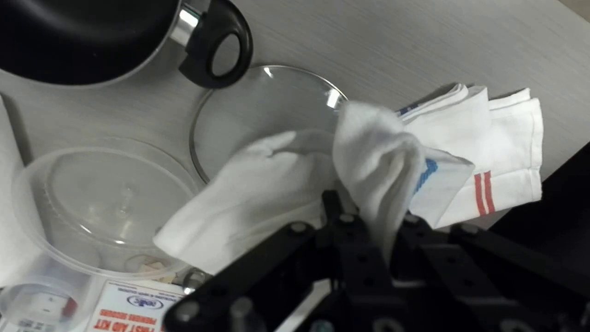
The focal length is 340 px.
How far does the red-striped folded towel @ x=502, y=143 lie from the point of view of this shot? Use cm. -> 49.2 centimetres
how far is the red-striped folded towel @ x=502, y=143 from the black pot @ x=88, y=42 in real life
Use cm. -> 55.7 centimetres
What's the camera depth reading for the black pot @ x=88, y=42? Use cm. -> 38.2 centimetres
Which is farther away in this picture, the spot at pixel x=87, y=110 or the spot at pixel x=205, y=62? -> The spot at pixel x=87, y=110
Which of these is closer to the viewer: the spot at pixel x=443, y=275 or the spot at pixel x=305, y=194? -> The spot at pixel x=443, y=275
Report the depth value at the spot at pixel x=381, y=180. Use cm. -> 14.0 centimetres
